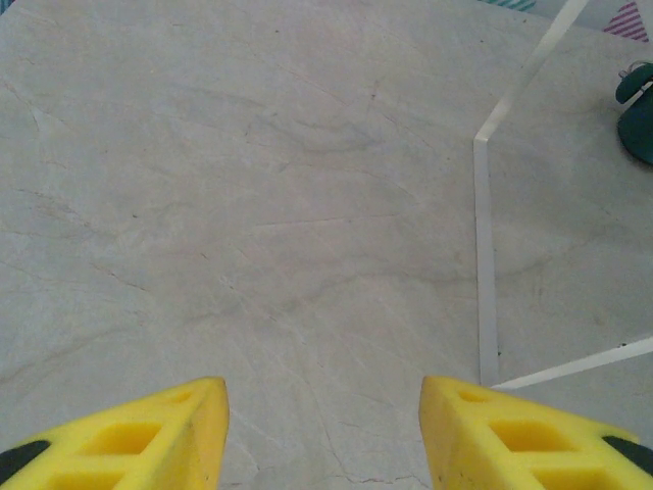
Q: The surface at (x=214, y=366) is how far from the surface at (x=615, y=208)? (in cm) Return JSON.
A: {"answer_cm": 33.0}
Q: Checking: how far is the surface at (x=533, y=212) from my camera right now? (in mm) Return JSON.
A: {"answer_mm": 309}
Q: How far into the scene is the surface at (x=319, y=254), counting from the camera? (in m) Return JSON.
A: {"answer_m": 0.267}
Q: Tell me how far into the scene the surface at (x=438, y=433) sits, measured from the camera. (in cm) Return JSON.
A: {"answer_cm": 8.0}
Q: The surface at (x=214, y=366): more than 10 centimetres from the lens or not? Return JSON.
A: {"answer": true}
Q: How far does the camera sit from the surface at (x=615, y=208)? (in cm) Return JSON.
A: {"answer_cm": 32.3}
